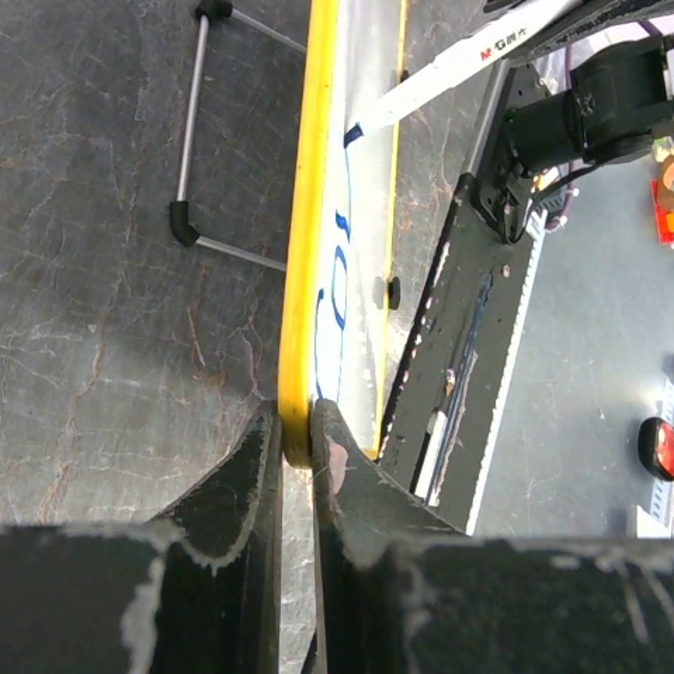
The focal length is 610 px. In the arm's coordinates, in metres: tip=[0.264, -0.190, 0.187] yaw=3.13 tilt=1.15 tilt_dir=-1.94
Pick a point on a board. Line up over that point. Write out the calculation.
Board: pixel (323, 239)
Spot straight below the gripper: (66, 422)
Error right in the picture ~ -0.004 m
Error up in the picture ~ 0.040 m
Picture right, in the arm's axes = (cos(yaw), sin(yaw)) = (cos(3.13), sin(3.13)) = (-1.000, 0.012)
Picture up, in the arm's axes = (-sin(yaw), cos(yaw)) = (-0.012, -1.000)
Move = error right * picture right + error up * picture up = -0.004 * (-1.000, 0.012) + 0.040 * (-0.012, -1.000) = (0.004, -0.040) m
Target = tip + move = (0.264, -0.190) + (0.004, -0.040) = (0.268, -0.230) m
Length of the move = sqrt(0.004**2 + (-0.040)**2) = 0.040 m
Lined up before the move (within 0.02 m)? 0.040 >= 0.02, so no
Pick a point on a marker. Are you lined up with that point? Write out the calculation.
Marker: pixel (500, 35)
Spot straight below the gripper: (66, 422)
Error right in the picture ~ 0.047 m
Error up in the picture ~ 0.105 m
Picture right, in the arm's axes = (cos(yaw), sin(yaw)) = (cos(3.13), sin(3.13)) = (-1.000, 0.012)
Picture up, in the arm's axes = (-sin(yaw), cos(yaw)) = (-0.012, -1.000)
Move = error right * picture right + error up * picture up = 0.047 * (-1.000, 0.012) + 0.105 * (-0.012, -1.000) = (-0.048, -0.104) m
Target = tip + move = (0.264, -0.190) + (-0.048, -0.104) = (0.216, -0.294) m
Length of the move = sqrt((-0.048)**2 + (-0.104)**2) = 0.115 m
Lined up (within 0.02 m)? 0.115 >= 0.02, so no
